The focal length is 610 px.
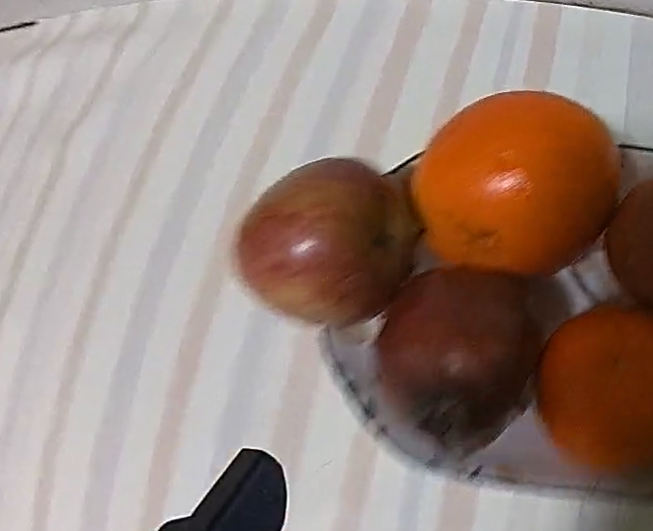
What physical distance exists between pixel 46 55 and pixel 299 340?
1.152 ft

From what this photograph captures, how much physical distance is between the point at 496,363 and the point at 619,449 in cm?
5.4

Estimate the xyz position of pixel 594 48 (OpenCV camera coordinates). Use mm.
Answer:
(147, -127, 307)

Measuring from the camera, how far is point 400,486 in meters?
0.248

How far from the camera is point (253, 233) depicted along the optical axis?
0.707 feet

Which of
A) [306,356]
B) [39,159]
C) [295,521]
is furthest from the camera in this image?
[39,159]

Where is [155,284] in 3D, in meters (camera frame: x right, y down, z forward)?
(-0.096, 0.010, 0.327)

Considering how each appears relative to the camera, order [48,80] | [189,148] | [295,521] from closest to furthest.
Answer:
1. [295,521]
2. [189,148]
3. [48,80]

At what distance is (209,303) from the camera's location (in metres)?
0.312

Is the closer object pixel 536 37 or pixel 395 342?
pixel 395 342

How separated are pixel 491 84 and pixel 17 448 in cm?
34.5

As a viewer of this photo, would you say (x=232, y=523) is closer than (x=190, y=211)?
Yes

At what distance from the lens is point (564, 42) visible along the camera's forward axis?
12.36 inches

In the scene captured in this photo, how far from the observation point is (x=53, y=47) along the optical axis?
45.5 cm

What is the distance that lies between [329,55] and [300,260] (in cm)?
19.6

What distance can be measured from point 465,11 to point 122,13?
27.6cm

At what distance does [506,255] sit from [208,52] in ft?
0.878

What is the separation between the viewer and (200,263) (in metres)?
0.323

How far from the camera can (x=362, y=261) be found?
0.207m

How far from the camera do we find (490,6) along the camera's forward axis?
1.113 ft

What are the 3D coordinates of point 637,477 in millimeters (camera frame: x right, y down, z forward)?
(111, 80, 192)

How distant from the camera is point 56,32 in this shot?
1.521 ft

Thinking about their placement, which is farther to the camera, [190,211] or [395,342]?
[190,211]
